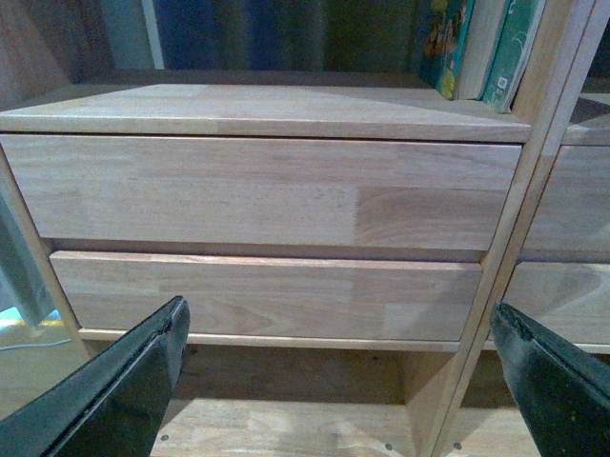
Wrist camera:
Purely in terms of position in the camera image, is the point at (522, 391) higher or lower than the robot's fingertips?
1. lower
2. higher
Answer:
1
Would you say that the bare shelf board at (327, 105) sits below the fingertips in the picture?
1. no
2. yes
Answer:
1
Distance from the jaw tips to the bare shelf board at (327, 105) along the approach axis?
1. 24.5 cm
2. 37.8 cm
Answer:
2
